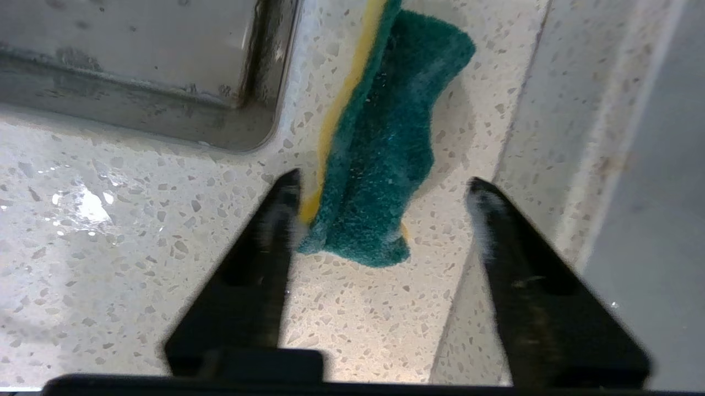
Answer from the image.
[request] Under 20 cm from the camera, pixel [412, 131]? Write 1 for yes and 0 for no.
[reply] 1
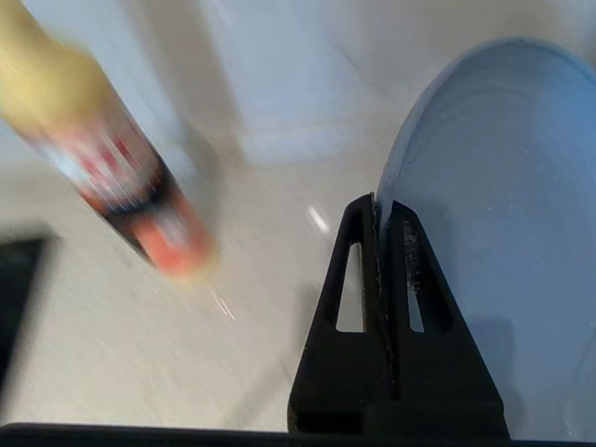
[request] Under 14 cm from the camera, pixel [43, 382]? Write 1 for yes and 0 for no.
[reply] 0
